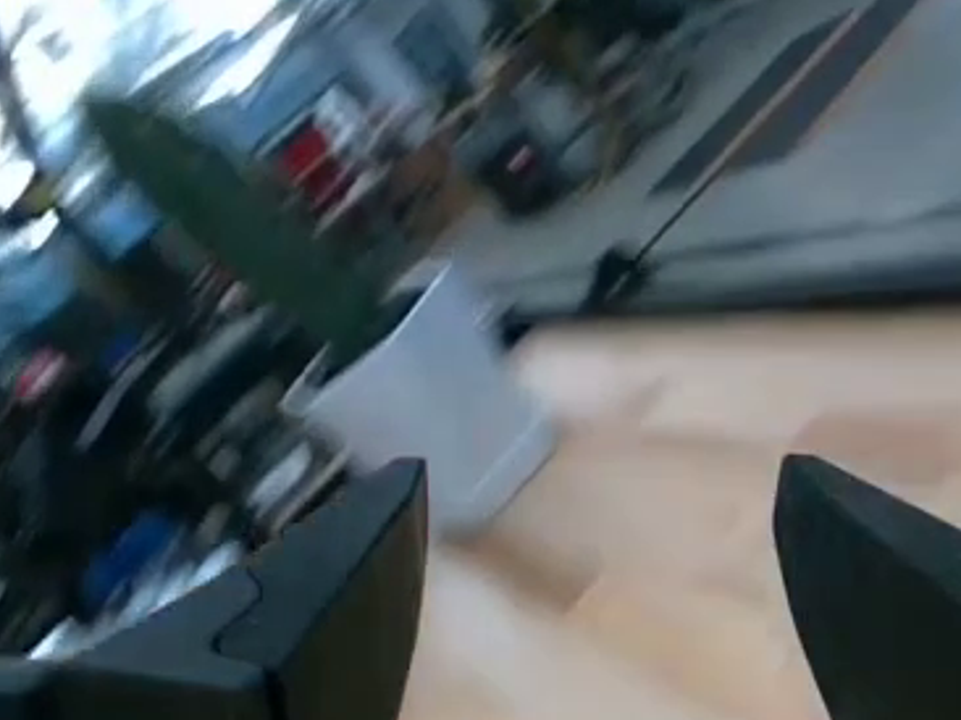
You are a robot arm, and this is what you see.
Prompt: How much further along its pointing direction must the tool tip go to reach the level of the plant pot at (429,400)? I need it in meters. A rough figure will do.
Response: 0.39

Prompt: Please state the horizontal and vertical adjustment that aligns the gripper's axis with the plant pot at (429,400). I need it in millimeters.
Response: left: 72; down: 161

